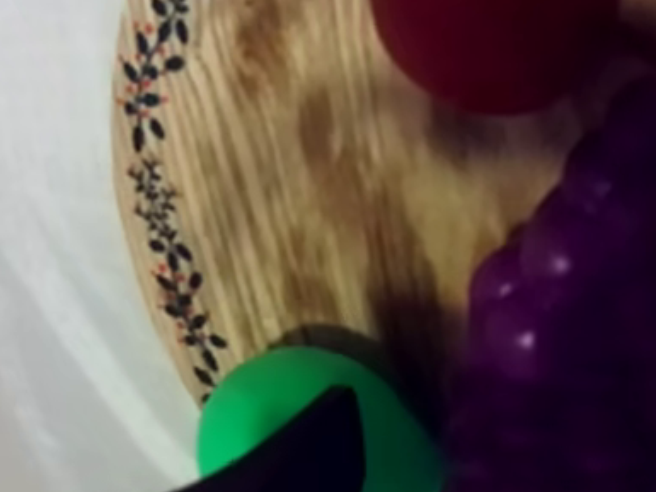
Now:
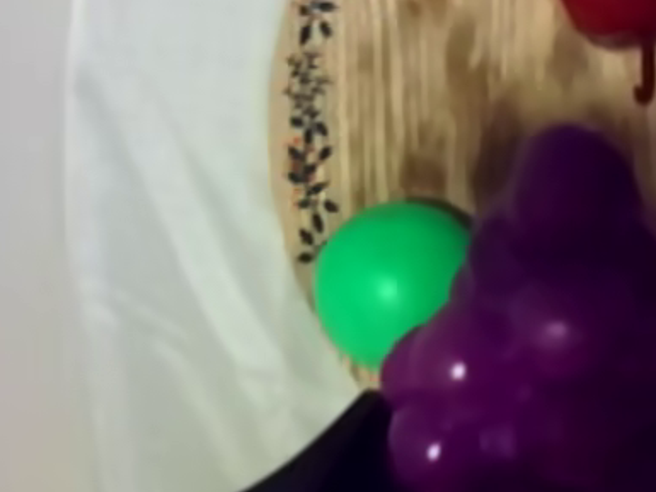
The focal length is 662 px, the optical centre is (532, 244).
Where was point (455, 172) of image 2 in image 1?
[347, 290]
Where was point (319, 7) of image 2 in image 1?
[144, 102]
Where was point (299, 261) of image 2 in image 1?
[202, 402]
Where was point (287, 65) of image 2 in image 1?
[129, 179]
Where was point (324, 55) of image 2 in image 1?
[164, 161]
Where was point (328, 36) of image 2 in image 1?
[161, 137]
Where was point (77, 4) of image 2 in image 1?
out of view
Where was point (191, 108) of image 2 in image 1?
[64, 226]
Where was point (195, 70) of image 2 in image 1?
[56, 183]
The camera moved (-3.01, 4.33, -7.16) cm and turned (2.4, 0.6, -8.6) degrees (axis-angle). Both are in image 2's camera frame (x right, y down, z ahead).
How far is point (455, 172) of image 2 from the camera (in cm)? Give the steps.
Same point in image 1: (347, 290)
Lens distortion: small
Without the rotation = (347, 290) rotated by (-2.4, -0.6, 8.6) degrees = (332, 289)
Parallax in x = 332 - 455 = -123 px
Pixels from centre = 332 - 532 = -200 px
Depth = (focal length * move right - pixels from centre * move ahead) / parallax = (662 * (-3.01) - (-200) * (-7.16)) / (-123) = (-1992.62 - 1432) / (-123) = -3424.62 / (-123) = 27.8 cm
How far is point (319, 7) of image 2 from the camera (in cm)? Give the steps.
Same point in image 1: (144, 102)
Lens distortion: too large to triangulate
Depth: about 25.7 cm
